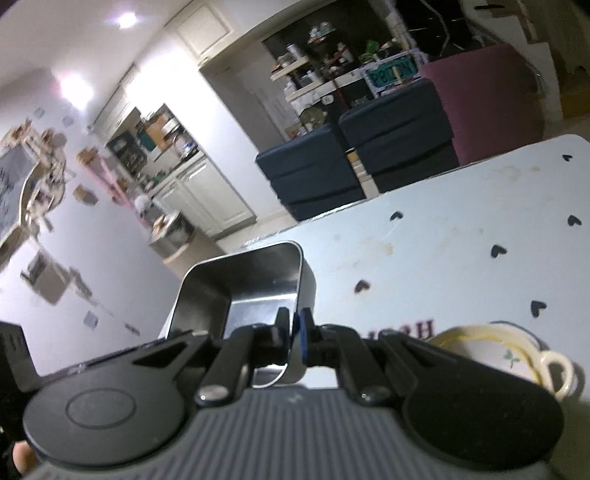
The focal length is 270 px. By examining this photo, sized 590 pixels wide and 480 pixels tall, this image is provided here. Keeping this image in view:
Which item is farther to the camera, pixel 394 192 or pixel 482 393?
pixel 394 192

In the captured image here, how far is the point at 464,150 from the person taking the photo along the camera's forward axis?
1.413 m

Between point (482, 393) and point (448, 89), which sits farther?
point (448, 89)

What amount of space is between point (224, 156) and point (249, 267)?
2182mm

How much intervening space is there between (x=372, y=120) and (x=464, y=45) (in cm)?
120.9

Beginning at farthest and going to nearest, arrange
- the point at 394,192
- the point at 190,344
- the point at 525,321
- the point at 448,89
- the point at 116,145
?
1. the point at 116,145
2. the point at 448,89
3. the point at 394,192
4. the point at 525,321
5. the point at 190,344

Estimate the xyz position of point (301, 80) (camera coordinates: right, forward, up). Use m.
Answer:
(0.041, 1.711, 1.239)

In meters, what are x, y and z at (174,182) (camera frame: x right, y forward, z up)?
(-1.196, 2.460, 0.683)

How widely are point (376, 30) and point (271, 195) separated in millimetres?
1658

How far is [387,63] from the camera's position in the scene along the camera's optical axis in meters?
1.404

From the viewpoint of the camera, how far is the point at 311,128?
1945 millimetres

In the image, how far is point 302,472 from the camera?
0.032 metres

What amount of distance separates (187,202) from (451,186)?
258.2 centimetres

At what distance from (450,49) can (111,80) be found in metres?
2.617

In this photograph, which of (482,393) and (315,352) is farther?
(315,352)

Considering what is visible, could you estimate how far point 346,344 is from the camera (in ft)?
0.258

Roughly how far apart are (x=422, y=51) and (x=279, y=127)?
4.706ft

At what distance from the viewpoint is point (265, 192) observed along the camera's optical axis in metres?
2.340

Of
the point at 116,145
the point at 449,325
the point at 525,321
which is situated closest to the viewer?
the point at 525,321

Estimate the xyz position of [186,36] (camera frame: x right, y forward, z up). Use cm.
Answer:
(-79.4, 140.5, 155.8)

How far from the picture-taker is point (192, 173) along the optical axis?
2.356 m

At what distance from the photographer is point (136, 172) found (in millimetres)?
2974

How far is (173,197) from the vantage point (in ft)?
8.512
